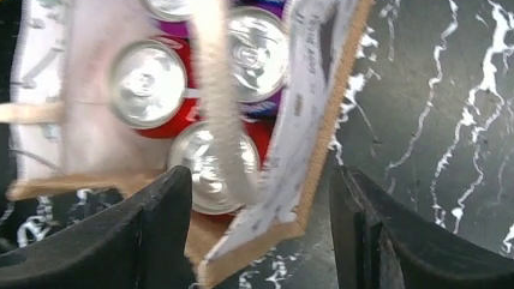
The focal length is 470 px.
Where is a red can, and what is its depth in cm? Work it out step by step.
Position in the image: (150, 83)
Endpoints: (144, 40), (160, 138)
Size in the image = sqrt((160 - 144)^2 + (138 - 40)^2) = 99 px
Physical size: about 6.0 cm
Depth = focal length * physical size / size in the image = 470 * 6.0 / 99 = 28.5 cm
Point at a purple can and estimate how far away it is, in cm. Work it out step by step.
Position in the image: (257, 37)
Endpoints: (255, 7), (267, 117)
Size in the image = sqrt((267 - 255)^2 + (117 - 7)^2) = 111 px
Physical size: about 6.3 cm
Depth = focal length * physical size / size in the image = 470 * 6.3 / 111 = 26.7 cm
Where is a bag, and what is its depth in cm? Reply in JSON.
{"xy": [82, 14], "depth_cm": 28.4}
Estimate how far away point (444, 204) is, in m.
0.34
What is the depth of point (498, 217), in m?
0.34
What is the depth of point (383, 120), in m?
0.36
